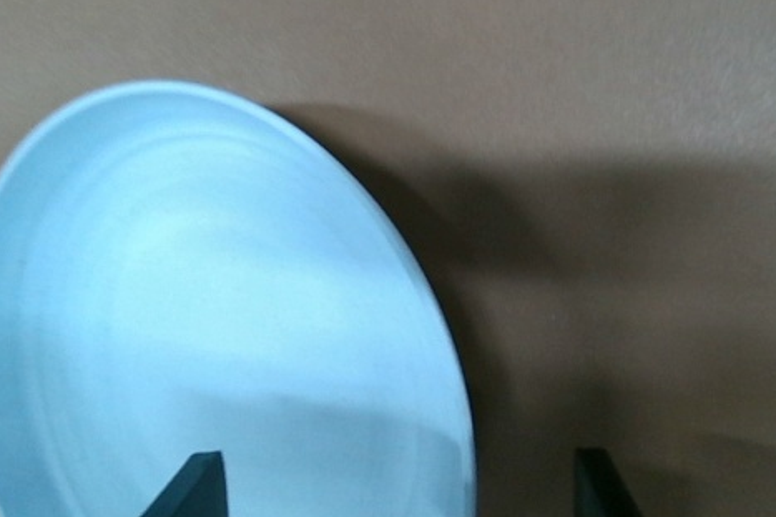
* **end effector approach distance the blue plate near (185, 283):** 60 mm.
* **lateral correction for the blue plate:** Left 76 mm.
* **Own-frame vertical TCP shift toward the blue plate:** Up.
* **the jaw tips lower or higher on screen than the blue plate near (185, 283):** Lower.
